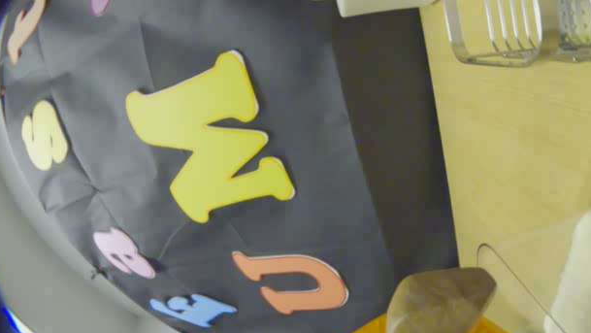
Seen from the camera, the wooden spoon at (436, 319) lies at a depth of 7.7 cm.
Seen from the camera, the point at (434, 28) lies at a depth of 49.6 cm.
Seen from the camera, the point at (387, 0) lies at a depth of 35.8 cm.
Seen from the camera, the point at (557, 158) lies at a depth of 26.1 cm.
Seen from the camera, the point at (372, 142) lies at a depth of 62.5 cm.
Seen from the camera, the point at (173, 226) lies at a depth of 77.9 cm.
